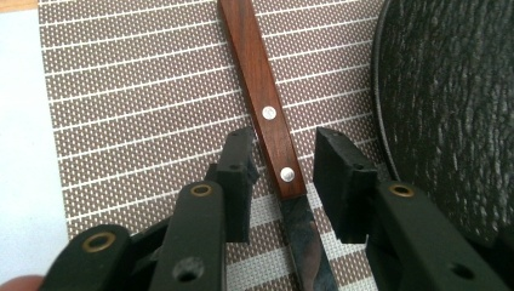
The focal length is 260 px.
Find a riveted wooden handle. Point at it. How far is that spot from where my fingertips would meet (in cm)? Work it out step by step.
Where the fingertips would meet: pixel (280, 150), depth ≈ 11.2 cm
Riveted wooden handle: pixel (273, 129), depth ≈ 10.1 cm
Ahead = object depth - fingertip depth = 10.1 - 11.2 = -1.1 cm
Right of the fingertips ≈ -0.3 cm
Down from the fingertips ≈ -0.8 cm
Distance = √(ahead² + right² + down²) = √((-1.1)² + (-0.3)² + (-0.8)²) = 1.4 cm
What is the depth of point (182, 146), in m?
0.116
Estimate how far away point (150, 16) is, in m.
0.129
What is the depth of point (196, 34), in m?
0.129
